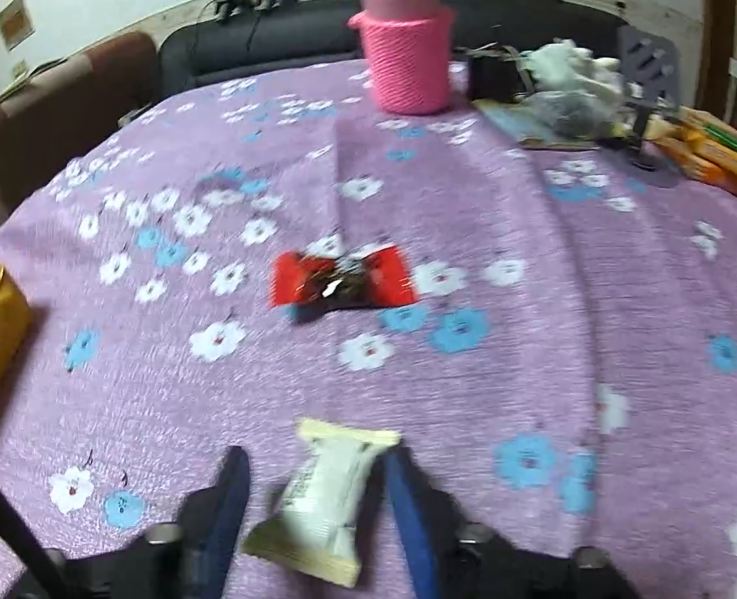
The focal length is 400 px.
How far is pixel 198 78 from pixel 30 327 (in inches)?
55.66

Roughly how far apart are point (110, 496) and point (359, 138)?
300mm

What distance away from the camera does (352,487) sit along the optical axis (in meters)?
0.108

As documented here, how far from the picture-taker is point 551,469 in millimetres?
120

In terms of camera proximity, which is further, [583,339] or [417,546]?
[583,339]

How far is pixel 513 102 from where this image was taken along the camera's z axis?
352 mm

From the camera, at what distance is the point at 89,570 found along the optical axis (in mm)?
54

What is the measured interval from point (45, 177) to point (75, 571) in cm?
146.3

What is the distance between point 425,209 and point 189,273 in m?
0.138

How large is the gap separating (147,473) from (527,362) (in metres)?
0.158

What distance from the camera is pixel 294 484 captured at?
11.0cm

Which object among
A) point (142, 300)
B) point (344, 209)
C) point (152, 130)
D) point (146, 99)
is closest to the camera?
point (142, 300)

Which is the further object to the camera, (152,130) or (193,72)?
(193,72)

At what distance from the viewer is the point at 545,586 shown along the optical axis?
0.059 meters

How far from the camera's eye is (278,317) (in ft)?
0.593

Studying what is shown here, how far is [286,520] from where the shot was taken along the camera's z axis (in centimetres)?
10.0

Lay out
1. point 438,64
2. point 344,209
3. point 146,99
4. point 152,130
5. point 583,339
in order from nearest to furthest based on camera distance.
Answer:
point 583,339 < point 344,209 < point 438,64 < point 152,130 < point 146,99

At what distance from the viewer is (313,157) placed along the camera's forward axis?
0.290 meters

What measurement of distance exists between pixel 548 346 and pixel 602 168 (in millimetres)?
198

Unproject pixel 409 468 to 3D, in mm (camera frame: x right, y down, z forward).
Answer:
(12, 45, 101)

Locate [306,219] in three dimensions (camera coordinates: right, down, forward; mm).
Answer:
(-35, -47, 230)

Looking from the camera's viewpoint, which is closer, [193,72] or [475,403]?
[475,403]

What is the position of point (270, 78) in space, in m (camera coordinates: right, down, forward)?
(-0.130, -0.329, 0.514)
